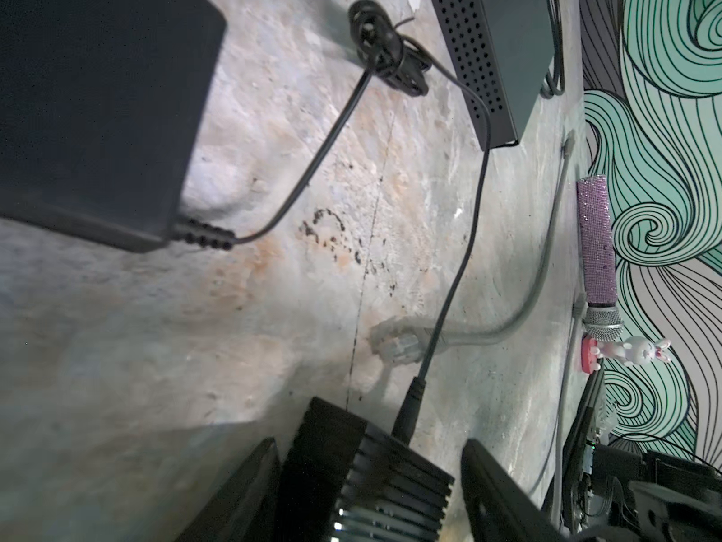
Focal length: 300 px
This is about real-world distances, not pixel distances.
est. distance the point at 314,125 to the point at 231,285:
6.3 cm
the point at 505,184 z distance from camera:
25.4 cm
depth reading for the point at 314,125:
11.4 cm
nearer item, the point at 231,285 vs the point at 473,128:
The point at 231,285
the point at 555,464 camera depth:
34.3 cm
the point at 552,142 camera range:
37.6 cm
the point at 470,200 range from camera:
20.6 cm
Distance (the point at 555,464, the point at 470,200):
32.8 cm
